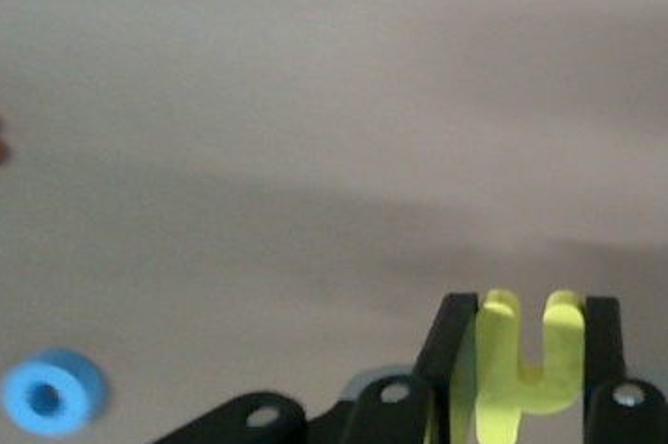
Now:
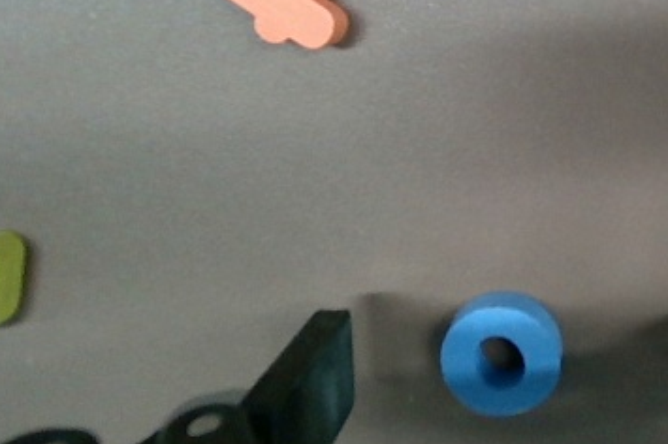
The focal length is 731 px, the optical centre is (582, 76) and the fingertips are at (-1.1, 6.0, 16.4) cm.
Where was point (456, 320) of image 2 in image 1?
[16, 367]
